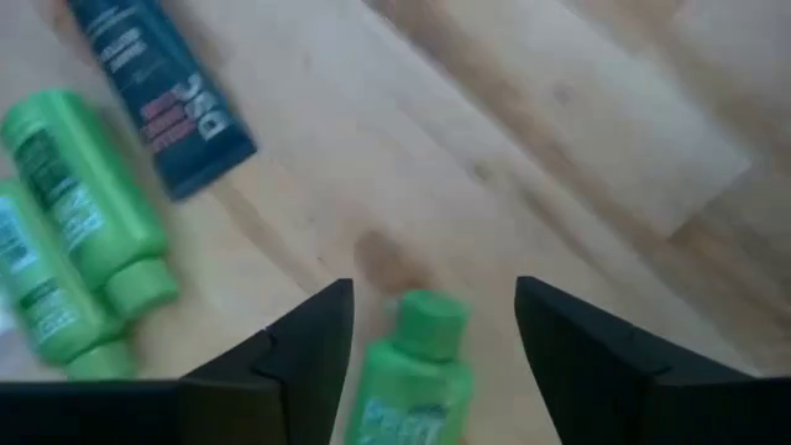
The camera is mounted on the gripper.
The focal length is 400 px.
<question>Would pushing the bright green bottle at (415, 383) to the right, as seen from the camera, move it toward the dark navy plastic tube at (193, 135)?</question>
<answer>no</answer>
<question>In the camera image, which one lacks the other on its right side: the dark navy plastic tube at (193, 135) or the bright green bottle at (415, 383)?</question>
<answer>the bright green bottle</answer>
<question>A scanner reads this picture one horizontal line at a time, beginning with the top line. Which of the bright green bottle at (415, 383) or the dark navy plastic tube at (193, 135) does it reach first?</question>
<answer>the dark navy plastic tube</answer>
